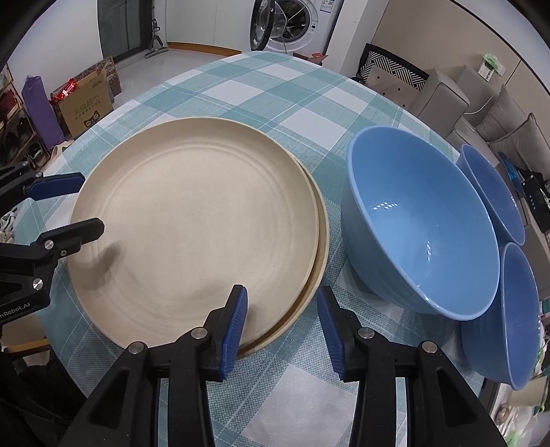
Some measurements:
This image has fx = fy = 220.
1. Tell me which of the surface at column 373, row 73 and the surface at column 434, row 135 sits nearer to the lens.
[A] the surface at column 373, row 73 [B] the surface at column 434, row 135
[B]
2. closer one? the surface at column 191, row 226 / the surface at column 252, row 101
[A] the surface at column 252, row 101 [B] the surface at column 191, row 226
[B]
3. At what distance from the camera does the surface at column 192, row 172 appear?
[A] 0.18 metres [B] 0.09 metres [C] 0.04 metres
[A]
